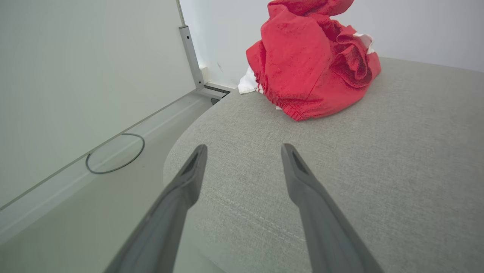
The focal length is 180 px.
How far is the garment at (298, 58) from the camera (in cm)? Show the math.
Real size ≈ 16.2 cm
Edge pixels: (254, 73), (368, 35)
Size in the image = √((368 - 254)² + (73 - 35)²) = 120 px
Distance = focal length · real size / size in the image = 180 · 16.2 / 120 = 24.3 cm
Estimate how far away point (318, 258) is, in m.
0.065
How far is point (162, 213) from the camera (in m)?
0.066
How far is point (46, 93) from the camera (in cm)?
52.9
